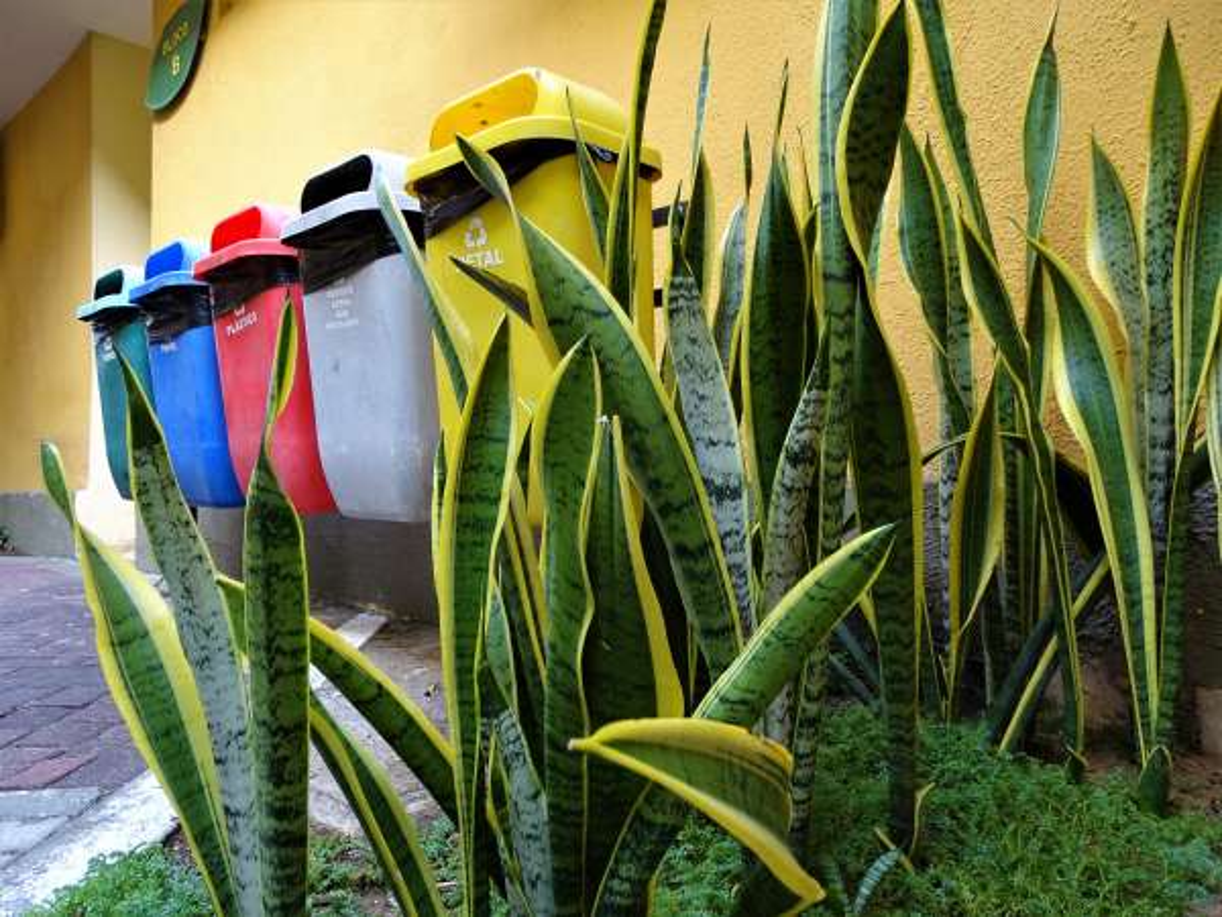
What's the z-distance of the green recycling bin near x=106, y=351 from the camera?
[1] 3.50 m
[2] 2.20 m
[1]
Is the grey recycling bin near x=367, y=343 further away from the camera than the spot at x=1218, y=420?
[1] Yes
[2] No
[1]
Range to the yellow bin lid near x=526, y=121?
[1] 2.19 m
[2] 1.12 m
[1]
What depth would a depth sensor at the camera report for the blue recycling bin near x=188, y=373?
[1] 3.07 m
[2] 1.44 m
[1]
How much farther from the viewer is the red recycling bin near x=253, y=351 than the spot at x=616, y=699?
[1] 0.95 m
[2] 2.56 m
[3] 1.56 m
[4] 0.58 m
[3]
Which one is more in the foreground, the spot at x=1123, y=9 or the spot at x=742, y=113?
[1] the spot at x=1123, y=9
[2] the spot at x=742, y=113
[1]
